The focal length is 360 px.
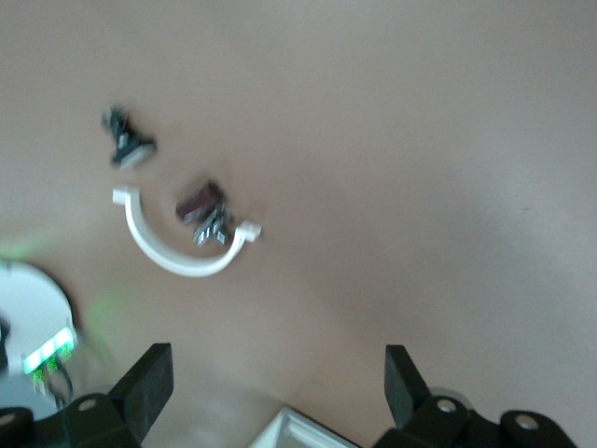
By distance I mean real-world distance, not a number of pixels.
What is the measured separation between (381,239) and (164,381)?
1.098 ft

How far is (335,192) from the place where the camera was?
42.4 cm

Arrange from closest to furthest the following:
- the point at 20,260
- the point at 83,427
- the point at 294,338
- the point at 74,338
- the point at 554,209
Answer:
the point at 83,427, the point at 554,209, the point at 294,338, the point at 20,260, the point at 74,338

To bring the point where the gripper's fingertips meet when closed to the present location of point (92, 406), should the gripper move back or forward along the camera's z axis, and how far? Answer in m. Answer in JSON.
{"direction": "back", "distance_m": 0.062}

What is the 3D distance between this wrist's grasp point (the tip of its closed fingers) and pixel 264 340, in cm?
40.0

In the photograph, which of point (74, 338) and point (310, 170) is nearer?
point (310, 170)

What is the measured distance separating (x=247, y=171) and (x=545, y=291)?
38.1cm

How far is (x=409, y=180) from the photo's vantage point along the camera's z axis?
1.316 feet

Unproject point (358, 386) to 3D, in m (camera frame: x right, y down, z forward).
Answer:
(0.087, 0.242, 0.549)

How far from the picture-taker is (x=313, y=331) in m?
0.520

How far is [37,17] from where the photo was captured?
0.407m

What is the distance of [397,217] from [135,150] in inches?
12.54

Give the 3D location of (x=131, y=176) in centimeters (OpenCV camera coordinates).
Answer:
(-22.3, -6.7, 47.3)

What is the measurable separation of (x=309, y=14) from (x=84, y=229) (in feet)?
1.396

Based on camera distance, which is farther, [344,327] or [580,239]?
[344,327]

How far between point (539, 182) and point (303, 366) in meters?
0.399

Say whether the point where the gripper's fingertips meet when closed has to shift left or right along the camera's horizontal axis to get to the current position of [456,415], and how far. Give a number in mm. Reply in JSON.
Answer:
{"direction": "right", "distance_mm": 54}

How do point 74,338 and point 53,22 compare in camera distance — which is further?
point 74,338

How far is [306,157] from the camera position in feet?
1.356

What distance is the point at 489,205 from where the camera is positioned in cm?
39.4

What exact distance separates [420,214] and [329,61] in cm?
19.4

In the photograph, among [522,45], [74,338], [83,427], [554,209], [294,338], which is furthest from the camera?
[74,338]

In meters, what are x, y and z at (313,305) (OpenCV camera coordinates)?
(0.017, 0.107, 0.500)

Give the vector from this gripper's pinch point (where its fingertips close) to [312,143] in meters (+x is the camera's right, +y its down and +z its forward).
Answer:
(0.022, -0.157, 0.241)

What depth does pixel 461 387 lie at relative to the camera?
0.509m

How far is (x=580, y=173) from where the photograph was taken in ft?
1.189

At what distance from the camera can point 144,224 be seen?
0.497 metres
